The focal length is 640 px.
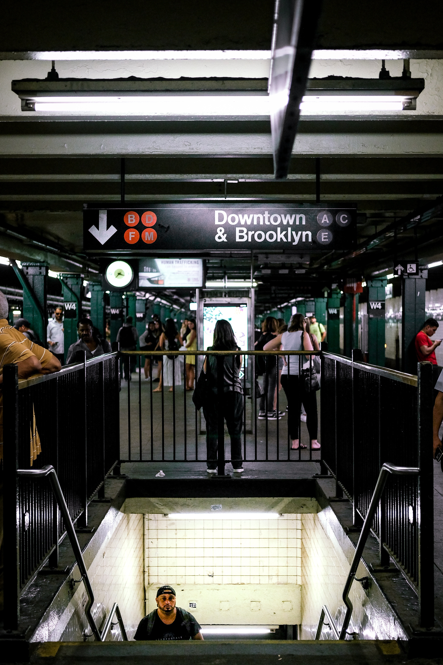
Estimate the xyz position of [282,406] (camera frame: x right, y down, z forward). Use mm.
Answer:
(1343, 1642, 13965)

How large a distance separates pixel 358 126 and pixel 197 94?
2.54 meters

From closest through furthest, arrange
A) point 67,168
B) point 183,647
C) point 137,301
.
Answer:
point 183,647
point 67,168
point 137,301

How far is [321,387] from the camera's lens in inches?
275

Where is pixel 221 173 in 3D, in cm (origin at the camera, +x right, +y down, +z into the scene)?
(0, -199, 806)

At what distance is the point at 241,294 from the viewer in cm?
1646

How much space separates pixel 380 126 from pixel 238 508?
4.25 m

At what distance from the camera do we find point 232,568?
26.1 feet

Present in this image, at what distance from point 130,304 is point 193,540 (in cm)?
1776

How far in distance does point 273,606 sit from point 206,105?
679 cm

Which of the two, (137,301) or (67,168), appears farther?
(137,301)

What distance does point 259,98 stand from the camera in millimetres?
4346

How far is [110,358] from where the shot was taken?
6608mm

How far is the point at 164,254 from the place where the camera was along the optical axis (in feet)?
26.7

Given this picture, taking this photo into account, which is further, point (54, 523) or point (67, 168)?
point (67, 168)

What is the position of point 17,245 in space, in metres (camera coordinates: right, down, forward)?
(-4.46, -1.90, 13.96)

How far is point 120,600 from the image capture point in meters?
6.59

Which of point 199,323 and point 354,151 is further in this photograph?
point 199,323

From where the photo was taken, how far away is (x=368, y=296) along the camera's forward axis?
2042 centimetres

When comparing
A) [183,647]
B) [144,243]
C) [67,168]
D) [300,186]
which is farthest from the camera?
[300,186]

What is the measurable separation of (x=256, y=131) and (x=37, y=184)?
416cm

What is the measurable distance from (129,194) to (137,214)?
3342 millimetres

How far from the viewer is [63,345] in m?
16.3
